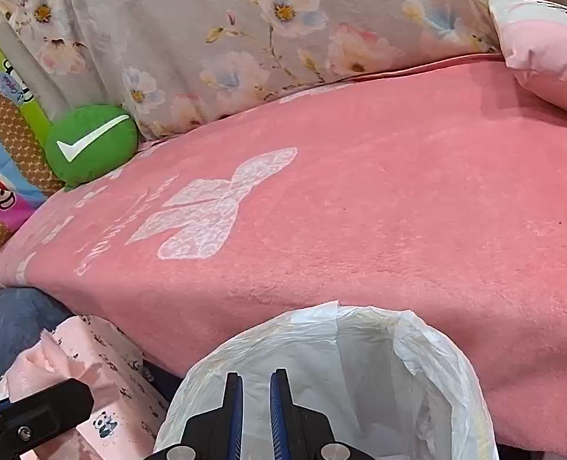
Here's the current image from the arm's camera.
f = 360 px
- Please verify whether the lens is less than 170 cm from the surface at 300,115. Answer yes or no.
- Yes
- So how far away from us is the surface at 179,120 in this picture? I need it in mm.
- 1130 mm, roughly.
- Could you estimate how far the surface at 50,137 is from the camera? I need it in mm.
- I'd estimate 1098 mm.
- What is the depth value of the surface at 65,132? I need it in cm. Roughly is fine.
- That's 110 cm.
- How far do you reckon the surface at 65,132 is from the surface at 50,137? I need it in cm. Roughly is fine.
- The distance is about 7 cm.
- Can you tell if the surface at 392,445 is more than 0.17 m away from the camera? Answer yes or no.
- Yes
